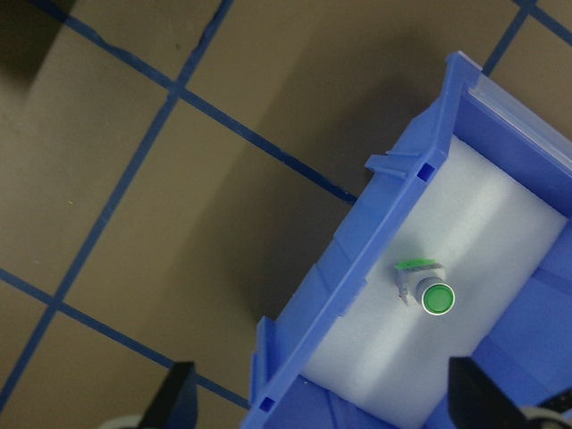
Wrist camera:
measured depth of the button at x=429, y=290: 36.9cm.
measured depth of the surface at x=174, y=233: 40.2cm.
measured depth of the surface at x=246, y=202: 40.0cm.
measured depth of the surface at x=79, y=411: 42.6cm.
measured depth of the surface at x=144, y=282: 40.8cm.
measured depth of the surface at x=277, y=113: 38.8cm.
